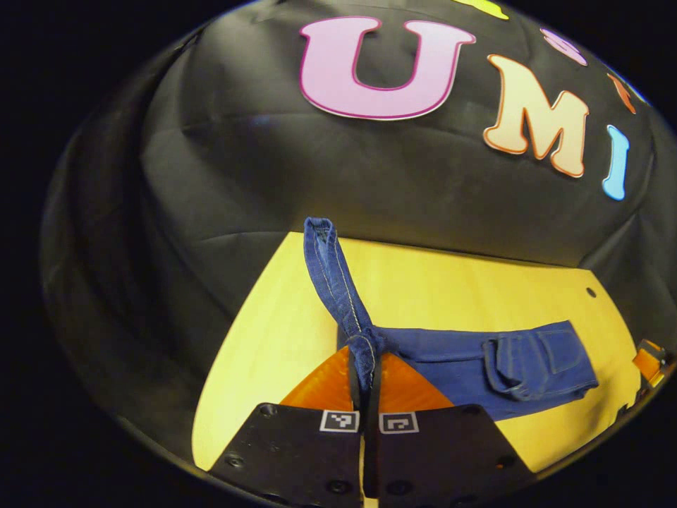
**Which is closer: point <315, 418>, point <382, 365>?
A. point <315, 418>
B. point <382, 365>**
A

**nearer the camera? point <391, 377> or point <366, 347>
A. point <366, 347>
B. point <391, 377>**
B

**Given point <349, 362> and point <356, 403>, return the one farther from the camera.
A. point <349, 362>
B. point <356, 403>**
A

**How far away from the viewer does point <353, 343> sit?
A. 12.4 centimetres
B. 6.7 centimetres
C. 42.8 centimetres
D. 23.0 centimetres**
A

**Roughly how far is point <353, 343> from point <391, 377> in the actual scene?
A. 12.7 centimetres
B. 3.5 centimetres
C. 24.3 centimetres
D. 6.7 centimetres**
B

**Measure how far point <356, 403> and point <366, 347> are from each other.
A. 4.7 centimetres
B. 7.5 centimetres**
A

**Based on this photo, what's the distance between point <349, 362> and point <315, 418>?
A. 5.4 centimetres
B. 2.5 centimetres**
A

